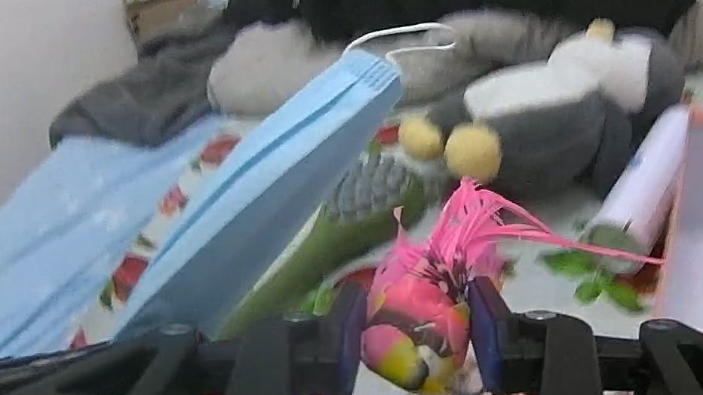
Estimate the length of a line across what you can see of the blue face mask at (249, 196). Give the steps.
Actual span ≈ 3.3 cm
Edges: (217, 170), (294, 234)
Span in pixels = √((294 - 217)² + (234 - 170)²) = 100 px
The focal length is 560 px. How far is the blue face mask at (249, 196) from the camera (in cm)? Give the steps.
Distance = focal length · actual span / span in pixels = 560 · 3.3 / 100 = 18.5 cm
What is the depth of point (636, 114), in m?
0.550
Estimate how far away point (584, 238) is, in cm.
49.0
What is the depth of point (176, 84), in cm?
96.1
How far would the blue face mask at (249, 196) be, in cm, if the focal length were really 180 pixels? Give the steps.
Distance = focal length · actual span / span in pixels = 180 · 3.3 / 100 = 5.9 cm
